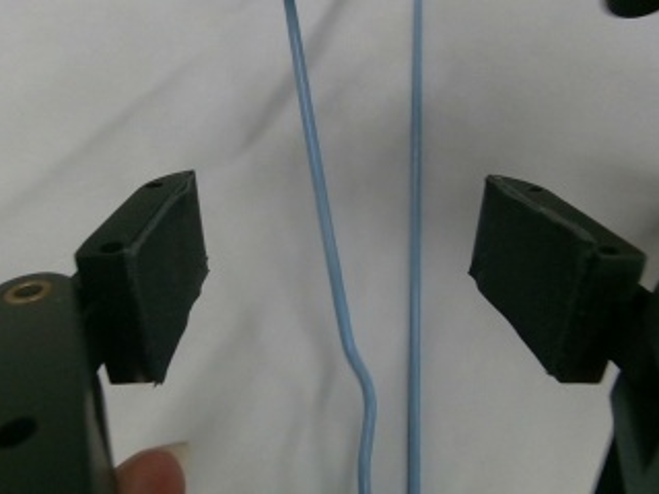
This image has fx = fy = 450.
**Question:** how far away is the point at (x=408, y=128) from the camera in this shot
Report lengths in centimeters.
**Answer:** Around 23.0 cm.

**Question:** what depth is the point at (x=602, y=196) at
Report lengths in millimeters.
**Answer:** The camera is 249 mm from the point at (x=602, y=196).

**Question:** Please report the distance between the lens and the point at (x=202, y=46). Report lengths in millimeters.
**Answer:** It's 215 mm away.

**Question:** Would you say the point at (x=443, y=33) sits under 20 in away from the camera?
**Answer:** yes

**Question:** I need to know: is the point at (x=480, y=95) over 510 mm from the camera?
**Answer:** no

